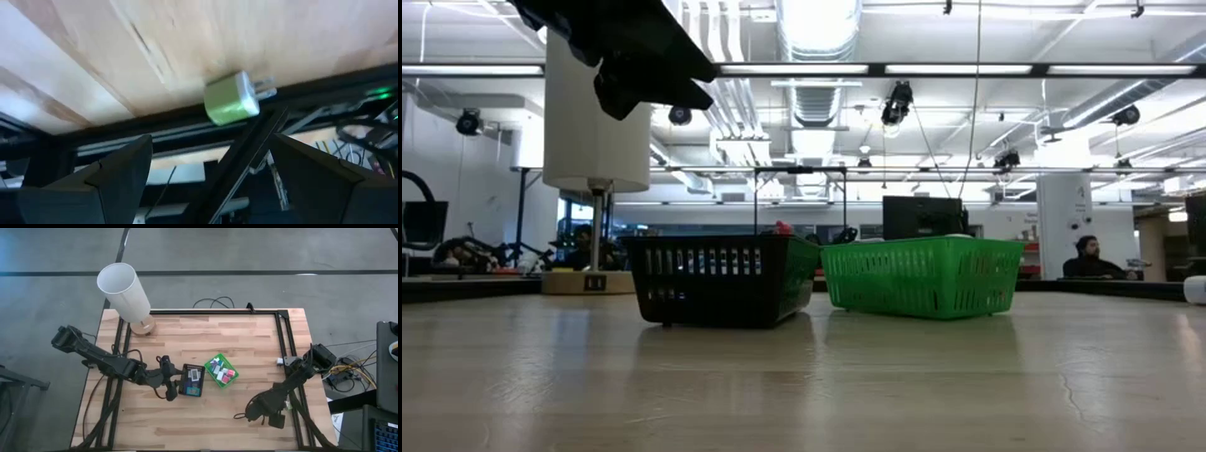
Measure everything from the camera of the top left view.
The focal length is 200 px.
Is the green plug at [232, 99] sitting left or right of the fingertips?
right
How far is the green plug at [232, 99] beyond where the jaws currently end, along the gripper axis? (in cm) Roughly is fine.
approx. 5 centimetres
